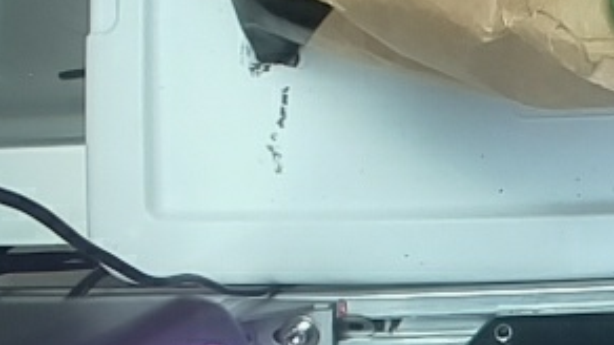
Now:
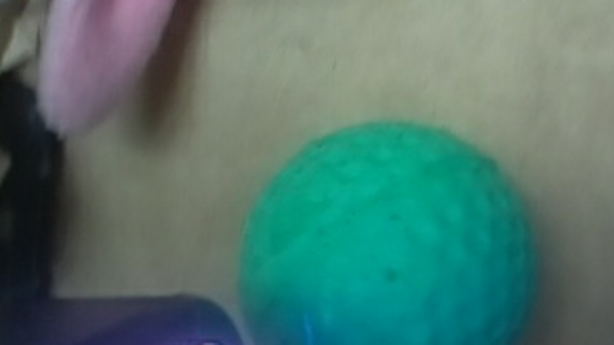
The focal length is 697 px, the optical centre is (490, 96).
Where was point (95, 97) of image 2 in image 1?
out of view
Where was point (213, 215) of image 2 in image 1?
out of view
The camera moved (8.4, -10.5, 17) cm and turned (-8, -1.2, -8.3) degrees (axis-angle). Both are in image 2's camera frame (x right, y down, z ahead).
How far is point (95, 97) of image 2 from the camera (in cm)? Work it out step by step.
Same point in image 1: out of view, so can't triangulate
Depth ~ 9.7 cm
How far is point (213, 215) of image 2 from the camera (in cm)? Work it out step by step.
Same point in image 1: out of view, so can't triangulate
Depth ~ 11.6 cm
